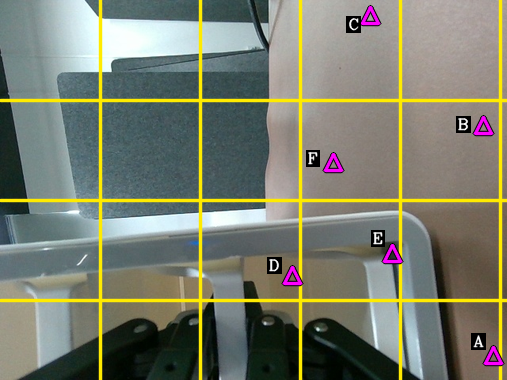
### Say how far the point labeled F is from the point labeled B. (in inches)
5.6

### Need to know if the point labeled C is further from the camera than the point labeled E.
Yes

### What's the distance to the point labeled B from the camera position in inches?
4.3

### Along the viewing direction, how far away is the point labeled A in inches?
4.4

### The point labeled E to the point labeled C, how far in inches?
5.5

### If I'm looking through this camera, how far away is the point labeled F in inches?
9.9

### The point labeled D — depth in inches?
12.0

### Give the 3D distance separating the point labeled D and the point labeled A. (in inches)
8.0

